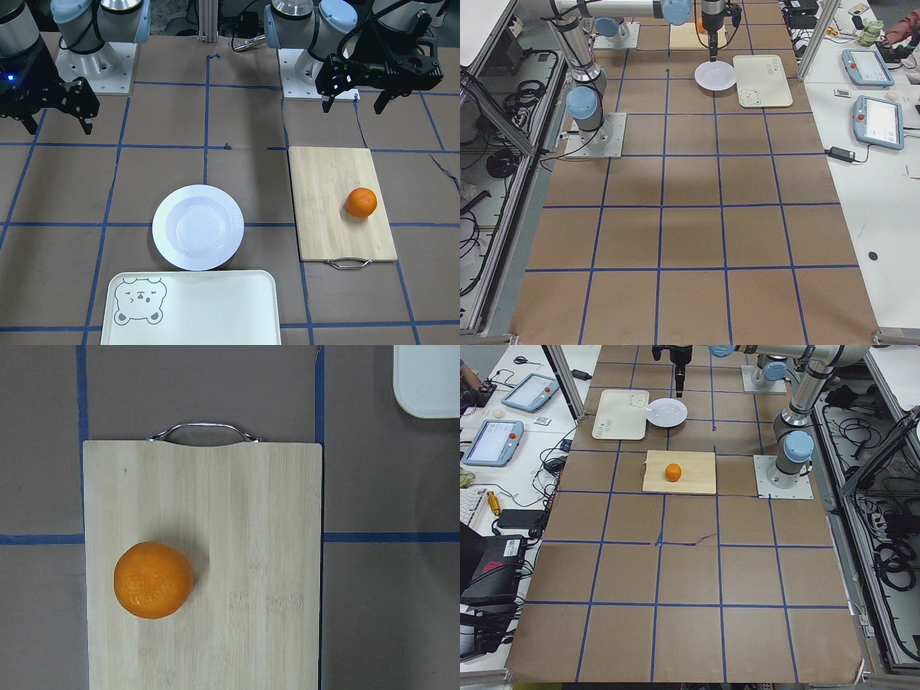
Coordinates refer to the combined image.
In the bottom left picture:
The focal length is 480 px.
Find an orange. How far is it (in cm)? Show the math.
Position in the image: (152, 578)
Edge pixels: (114, 580), (194, 580)
Apparent size = 194 − 114 = 80 px
Real size ≈ 7.1 cm
Depth = focal length × real size ÷ apparent size = 480 × 7.1 ÷ 80 = 42.6 cm
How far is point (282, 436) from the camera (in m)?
0.493
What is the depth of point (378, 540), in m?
0.505
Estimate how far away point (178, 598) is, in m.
0.443
